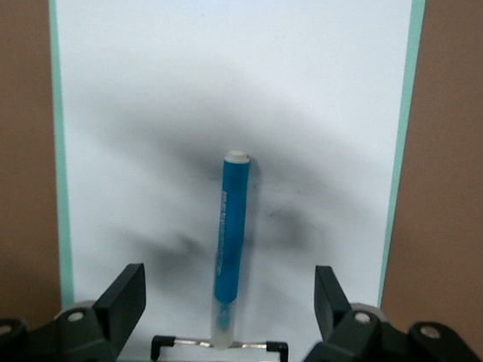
> Tell me the along-axis distance from the gripper's tips to the blue marker at [233, 232]. Use a full sentence.
Along where the gripper points, the separation between its tips and the blue marker at [233, 232] is 0.046 metres.
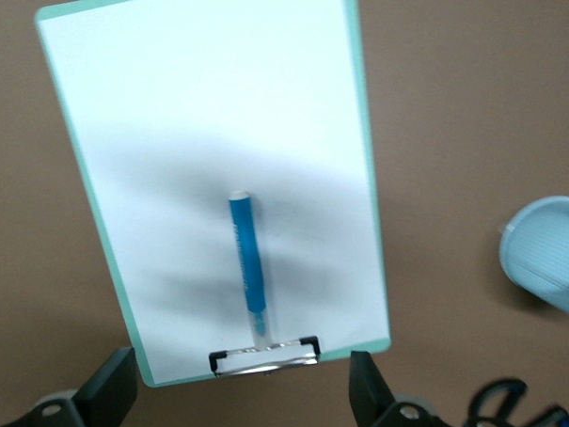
> Tell me the along-axis distance from the gripper's tips to the marker at [247, 264]. Use a full sentence.
Along where the gripper points, the separation between its tips and the marker at [247, 264] is 0.125 metres.
